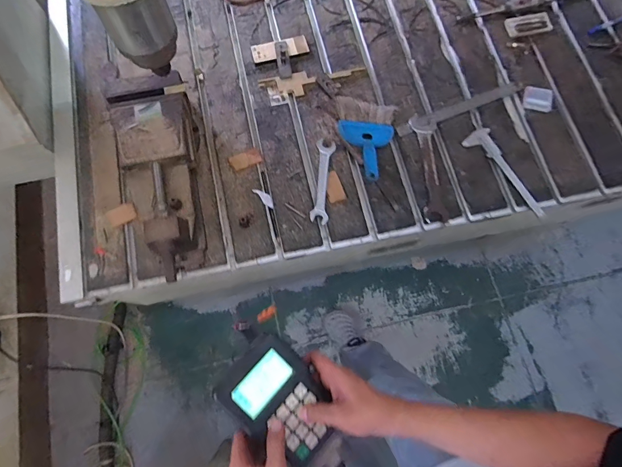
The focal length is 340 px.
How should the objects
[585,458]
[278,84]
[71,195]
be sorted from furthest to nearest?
1. [278,84]
2. [71,195]
3. [585,458]

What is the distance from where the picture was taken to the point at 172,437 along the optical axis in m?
1.269

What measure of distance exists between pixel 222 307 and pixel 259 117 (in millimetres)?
872

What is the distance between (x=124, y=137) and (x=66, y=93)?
29.0 cm

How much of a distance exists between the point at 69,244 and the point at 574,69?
47.72 inches

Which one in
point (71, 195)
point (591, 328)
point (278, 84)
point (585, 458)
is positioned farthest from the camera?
point (591, 328)

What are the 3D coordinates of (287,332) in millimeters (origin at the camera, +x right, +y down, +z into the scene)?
(-104, 406, 1388)

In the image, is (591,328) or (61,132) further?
(591,328)

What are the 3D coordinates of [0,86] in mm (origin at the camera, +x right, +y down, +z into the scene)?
(-608, -287, 626)

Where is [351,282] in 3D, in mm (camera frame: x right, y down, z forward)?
(164, 207, 1447)

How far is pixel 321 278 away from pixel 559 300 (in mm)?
993

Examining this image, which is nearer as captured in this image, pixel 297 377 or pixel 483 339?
pixel 297 377

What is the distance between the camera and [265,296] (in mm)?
1417

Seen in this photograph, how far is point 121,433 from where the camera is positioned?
1.225 meters

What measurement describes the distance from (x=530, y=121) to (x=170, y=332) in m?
1.330

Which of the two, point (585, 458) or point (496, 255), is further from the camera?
point (496, 255)

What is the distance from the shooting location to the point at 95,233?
680 millimetres

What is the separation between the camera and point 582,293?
1.511 metres

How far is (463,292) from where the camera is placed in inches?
58.53

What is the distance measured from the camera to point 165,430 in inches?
50.02

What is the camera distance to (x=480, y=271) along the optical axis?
4.891 feet

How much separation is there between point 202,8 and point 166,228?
61.5 cm

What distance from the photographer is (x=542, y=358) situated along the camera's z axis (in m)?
1.430
